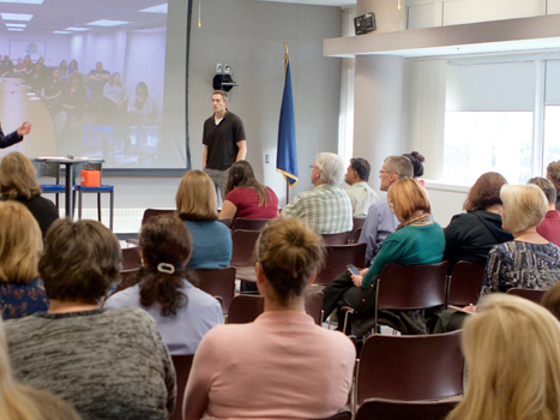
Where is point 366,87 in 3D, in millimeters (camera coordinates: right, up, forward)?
(1119, 1608, 9919)

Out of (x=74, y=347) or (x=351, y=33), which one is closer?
(x=74, y=347)

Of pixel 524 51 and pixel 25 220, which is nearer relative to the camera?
pixel 25 220

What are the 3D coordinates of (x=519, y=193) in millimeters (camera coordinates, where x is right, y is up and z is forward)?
(1148, 78, 3714)

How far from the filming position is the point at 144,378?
69.1 inches

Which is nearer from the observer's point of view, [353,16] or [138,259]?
[138,259]

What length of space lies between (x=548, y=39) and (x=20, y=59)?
616 cm

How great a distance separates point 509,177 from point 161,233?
7959 mm

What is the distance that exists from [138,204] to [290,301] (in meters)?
8.56

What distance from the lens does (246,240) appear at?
492cm

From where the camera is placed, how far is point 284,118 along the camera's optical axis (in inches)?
419

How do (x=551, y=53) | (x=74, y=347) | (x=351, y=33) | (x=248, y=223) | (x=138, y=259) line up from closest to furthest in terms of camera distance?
(x=74, y=347) → (x=138, y=259) → (x=248, y=223) → (x=551, y=53) → (x=351, y=33)

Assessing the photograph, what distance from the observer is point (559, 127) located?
915 centimetres

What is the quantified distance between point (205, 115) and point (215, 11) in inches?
58.2

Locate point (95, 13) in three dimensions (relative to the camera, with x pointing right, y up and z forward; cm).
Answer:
(-241, 256, 960)

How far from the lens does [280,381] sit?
1971 mm

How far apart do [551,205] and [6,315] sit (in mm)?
3634

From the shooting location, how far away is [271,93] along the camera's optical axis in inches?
439

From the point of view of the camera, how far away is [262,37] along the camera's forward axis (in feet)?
36.0

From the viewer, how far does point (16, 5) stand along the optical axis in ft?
29.9

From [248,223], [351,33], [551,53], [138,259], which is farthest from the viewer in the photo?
[351,33]

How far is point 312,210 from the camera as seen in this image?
5311mm

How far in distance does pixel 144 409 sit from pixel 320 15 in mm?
10241
